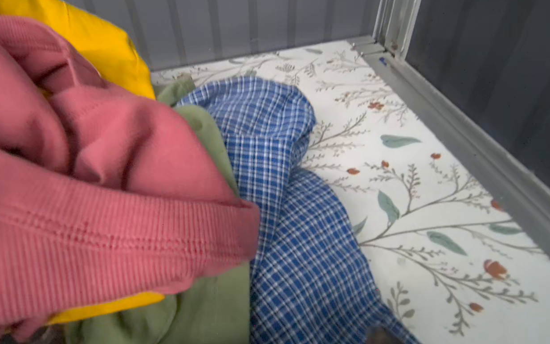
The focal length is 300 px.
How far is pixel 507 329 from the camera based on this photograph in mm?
188

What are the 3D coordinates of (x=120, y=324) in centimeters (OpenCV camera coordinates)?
(-6.9, 6.3, 12.3)

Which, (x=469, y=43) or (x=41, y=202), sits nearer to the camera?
(x=41, y=202)

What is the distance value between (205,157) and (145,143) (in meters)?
0.029

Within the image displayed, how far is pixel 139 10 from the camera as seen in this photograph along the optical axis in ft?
1.287

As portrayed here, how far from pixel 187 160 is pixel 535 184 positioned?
0.332 m

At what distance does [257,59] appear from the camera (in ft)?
1.385

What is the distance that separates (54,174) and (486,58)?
40.9 centimetres

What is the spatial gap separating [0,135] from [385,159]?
26.9 centimetres

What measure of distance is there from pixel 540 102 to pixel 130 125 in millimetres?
351

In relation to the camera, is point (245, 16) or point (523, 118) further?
point (245, 16)

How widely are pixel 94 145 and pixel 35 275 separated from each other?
5.9 centimetres

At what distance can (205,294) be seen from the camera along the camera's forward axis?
0.135 m

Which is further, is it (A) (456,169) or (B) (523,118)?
(B) (523,118)

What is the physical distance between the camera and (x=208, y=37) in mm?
439

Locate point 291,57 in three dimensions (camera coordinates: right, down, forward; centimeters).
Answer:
(1.8, -14.6, 41.8)

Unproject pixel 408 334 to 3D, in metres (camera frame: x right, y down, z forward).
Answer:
(0.067, 0.080, 0.174)

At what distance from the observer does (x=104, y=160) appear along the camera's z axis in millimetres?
113

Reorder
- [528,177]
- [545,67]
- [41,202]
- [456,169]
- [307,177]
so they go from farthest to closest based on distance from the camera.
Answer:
[528,177] > [545,67] > [456,169] > [307,177] > [41,202]

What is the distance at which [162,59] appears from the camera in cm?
44.3

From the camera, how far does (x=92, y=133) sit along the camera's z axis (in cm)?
12.8

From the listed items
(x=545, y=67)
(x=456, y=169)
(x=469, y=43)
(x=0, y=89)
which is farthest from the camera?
(x=469, y=43)

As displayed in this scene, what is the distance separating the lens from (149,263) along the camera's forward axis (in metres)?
0.091
